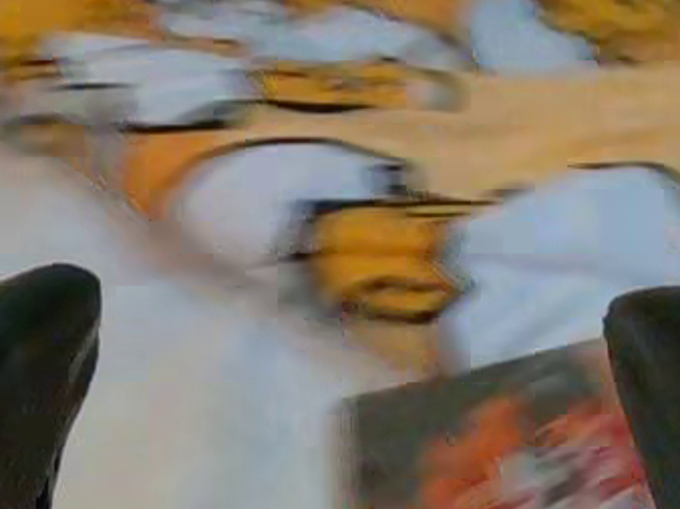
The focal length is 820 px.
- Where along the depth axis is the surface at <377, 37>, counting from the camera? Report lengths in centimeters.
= 58.0
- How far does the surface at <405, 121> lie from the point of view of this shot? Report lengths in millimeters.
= 427
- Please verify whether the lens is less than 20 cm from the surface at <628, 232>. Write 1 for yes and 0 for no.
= 0
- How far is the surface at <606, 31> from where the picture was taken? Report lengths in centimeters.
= 56.7
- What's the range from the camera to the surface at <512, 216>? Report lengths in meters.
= 0.354
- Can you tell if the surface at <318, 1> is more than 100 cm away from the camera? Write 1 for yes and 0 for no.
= 0
